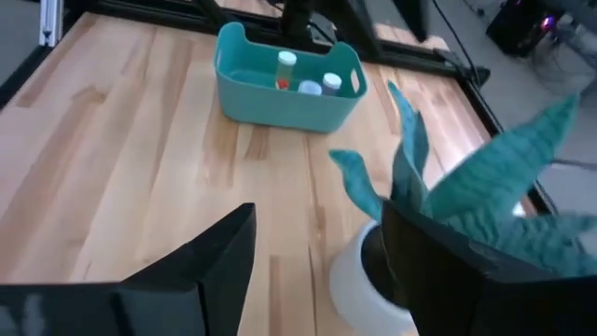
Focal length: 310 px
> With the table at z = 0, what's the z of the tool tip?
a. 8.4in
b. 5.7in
a
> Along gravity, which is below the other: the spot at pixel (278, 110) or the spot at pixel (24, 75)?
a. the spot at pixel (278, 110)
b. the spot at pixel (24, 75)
b
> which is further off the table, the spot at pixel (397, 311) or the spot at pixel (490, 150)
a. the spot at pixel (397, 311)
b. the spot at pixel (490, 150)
b
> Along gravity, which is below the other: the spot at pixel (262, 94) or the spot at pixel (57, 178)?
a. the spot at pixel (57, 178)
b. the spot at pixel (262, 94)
a
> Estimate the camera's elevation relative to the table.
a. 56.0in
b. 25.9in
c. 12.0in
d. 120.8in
c
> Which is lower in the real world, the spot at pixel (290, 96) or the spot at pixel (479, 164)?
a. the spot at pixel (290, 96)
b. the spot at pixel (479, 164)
a
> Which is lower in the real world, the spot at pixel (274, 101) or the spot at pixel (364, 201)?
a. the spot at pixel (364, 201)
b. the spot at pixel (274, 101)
b
